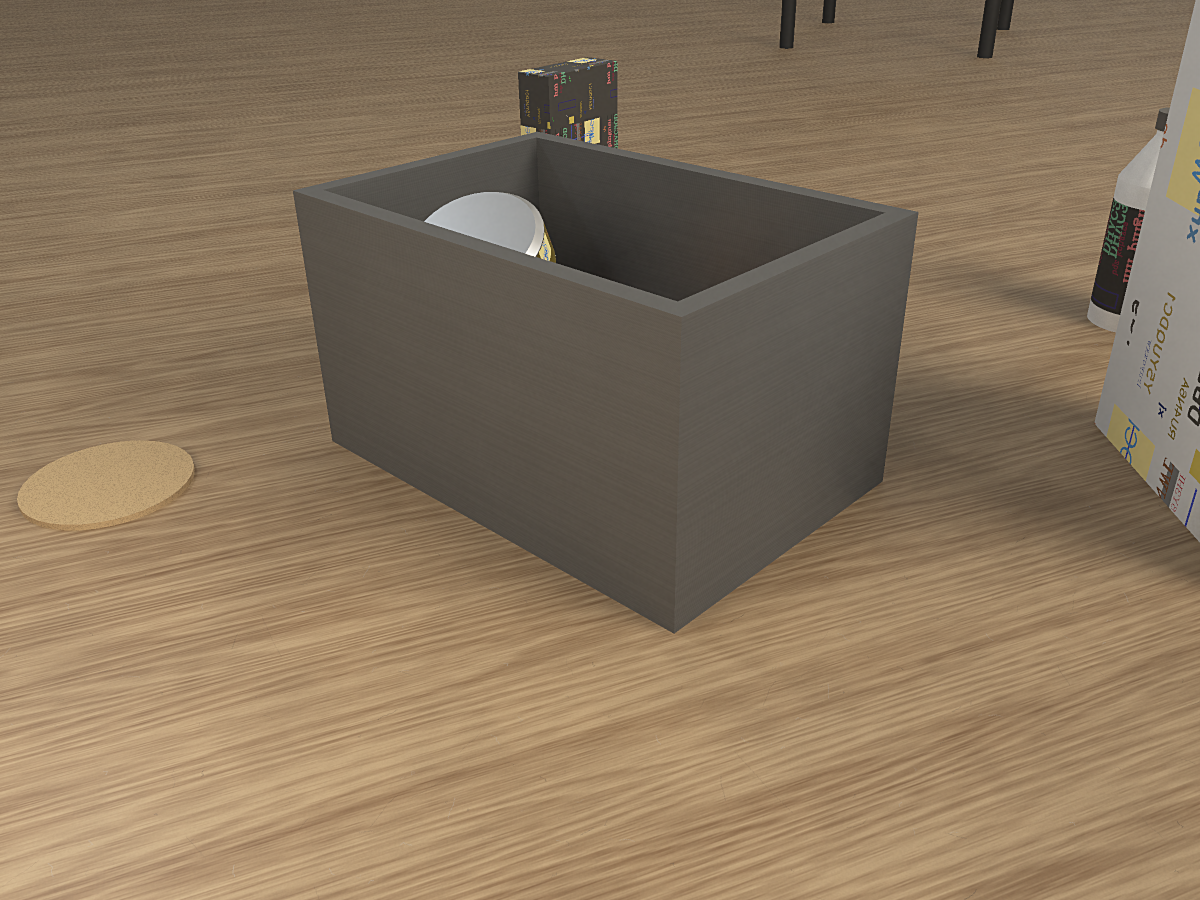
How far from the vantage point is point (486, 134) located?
4.918ft

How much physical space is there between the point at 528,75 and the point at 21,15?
2.484m

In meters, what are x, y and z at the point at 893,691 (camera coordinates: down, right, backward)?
(0.112, 0.136, -0.493)

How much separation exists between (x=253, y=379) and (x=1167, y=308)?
621 mm

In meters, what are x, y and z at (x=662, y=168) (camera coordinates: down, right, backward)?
(-0.178, 0.040, -0.671)

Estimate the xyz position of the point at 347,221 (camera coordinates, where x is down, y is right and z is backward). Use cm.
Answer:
(-13.0, -14.3, -60.1)

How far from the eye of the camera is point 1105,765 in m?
0.451

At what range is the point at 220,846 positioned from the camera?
42.1 cm

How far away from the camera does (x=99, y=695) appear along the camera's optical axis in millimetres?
499

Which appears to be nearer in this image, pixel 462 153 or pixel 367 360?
pixel 367 360

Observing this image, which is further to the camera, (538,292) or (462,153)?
(462,153)

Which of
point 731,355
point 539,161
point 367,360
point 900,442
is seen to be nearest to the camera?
point 731,355

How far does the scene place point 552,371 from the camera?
0.522 m

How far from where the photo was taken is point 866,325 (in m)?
0.573

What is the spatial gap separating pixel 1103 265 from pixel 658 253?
39.4 centimetres

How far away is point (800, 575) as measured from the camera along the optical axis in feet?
1.879

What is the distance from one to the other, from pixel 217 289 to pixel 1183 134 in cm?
77.6

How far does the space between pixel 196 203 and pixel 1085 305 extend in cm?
94.5

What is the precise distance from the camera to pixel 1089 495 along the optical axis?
639 millimetres

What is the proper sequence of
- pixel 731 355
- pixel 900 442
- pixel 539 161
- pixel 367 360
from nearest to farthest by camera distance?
pixel 731 355, pixel 367 360, pixel 900 442, pixel 539 161

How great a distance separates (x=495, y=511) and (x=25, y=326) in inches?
21.20

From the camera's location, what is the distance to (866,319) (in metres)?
0.571
